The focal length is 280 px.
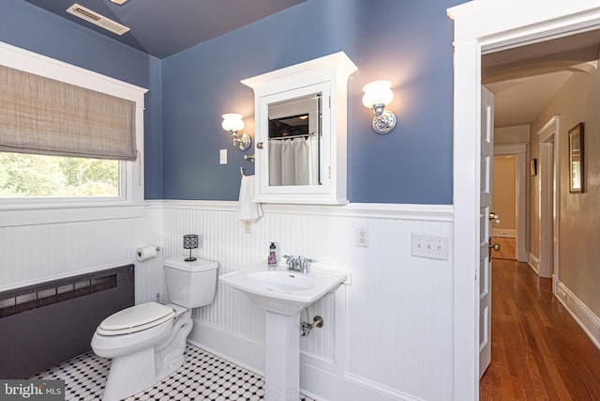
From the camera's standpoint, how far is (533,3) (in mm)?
1228

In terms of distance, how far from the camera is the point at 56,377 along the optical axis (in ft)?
6.55

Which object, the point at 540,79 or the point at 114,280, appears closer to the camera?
the point at 114,280

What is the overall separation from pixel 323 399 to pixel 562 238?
3.36 metres

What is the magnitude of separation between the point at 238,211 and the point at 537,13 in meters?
1.97

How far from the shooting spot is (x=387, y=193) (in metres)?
1.62

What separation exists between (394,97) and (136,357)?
7.52 ft

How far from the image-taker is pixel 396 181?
5.20 ft

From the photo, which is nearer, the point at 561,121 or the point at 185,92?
the point at 185,92

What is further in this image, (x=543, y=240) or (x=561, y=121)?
(x=543, y=240)

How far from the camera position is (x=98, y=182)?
237 cm

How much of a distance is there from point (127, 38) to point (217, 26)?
809 millimetres

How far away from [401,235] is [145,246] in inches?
87.0

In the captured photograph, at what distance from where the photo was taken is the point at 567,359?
220 centimetres

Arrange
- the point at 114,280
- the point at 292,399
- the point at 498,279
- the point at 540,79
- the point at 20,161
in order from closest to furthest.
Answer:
the point at 292,399 → the point at 20,161 → the point at 114,280 → the point at 540,79 → the point at 498,279

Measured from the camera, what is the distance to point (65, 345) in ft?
6.76

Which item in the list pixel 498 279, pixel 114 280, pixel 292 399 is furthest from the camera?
pixel 498 279

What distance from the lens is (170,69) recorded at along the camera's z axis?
2668 mm

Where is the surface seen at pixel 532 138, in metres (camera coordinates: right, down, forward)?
(4.03, -1.07, 4.93)

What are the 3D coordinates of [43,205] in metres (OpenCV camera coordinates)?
(-1.81, 0.03, 2.01)

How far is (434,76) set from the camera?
147 cm

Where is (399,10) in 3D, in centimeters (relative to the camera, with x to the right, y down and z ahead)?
(55, -104, 156)

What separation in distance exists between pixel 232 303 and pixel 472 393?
163 centimetres
